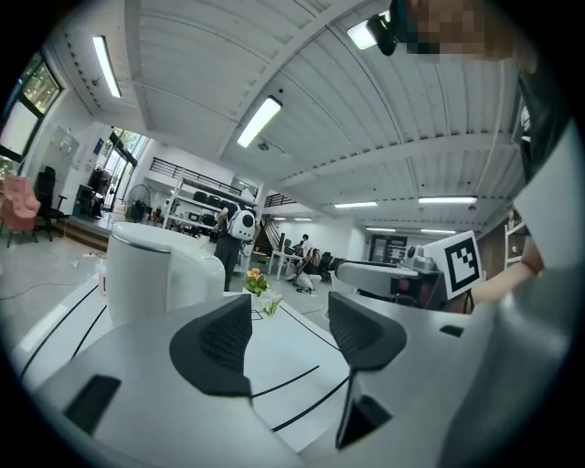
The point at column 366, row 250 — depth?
Roughly 5.08 metres.

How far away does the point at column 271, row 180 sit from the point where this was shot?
3.87 metres or so.

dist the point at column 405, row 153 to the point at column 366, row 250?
approx 4.31 metres

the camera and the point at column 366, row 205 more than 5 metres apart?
no

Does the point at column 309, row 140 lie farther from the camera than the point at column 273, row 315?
yes

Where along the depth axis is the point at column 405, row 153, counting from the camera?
About 1.51 metres.

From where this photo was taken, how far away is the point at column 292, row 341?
It's 0.36 metres away.

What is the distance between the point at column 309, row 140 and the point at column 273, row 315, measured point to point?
Around 2.51 metres, point to point.

